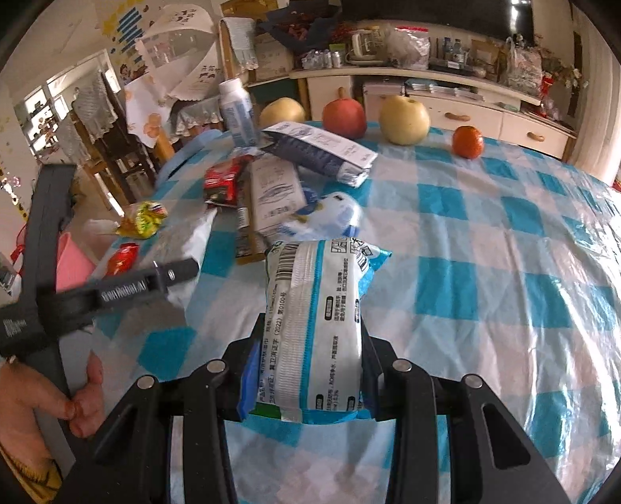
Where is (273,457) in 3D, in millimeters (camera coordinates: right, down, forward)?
(-24, 132, 114)

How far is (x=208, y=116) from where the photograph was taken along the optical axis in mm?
1212

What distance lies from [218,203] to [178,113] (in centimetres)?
141.6

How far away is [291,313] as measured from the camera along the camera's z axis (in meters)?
0.099

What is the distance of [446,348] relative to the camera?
143 mm

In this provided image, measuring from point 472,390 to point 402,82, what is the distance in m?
1.422

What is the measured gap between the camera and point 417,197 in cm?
24.7

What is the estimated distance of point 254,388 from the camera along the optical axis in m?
0.077

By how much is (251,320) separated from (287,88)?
58.25 inches

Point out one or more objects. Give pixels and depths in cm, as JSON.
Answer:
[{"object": "blue-and-white packet", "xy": [315, 329], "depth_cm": 9.3}]

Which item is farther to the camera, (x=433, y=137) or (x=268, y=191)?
(x=433, y=137)

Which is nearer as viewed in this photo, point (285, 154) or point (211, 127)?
point (285, 154)

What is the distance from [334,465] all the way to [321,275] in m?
0.121

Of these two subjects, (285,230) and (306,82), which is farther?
(306,82)

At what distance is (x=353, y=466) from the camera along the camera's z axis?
4.07 inches

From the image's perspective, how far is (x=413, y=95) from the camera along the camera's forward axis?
997 millimetres

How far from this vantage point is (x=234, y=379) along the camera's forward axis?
7.0 cm

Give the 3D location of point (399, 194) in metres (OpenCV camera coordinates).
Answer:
(0.099, -0.065, 0.254)
